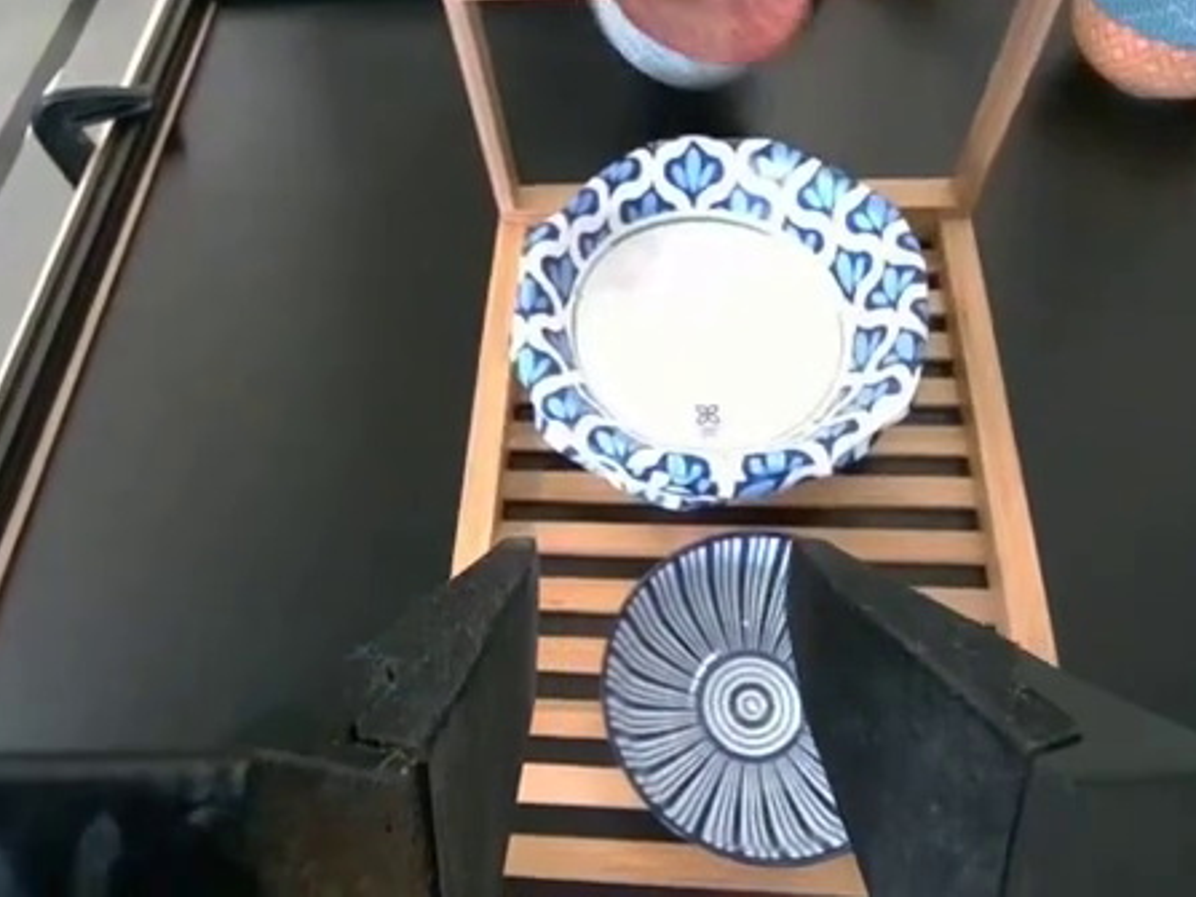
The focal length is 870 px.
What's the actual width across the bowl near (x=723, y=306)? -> 7.1 inches
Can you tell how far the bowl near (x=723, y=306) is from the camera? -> 17.1 inches
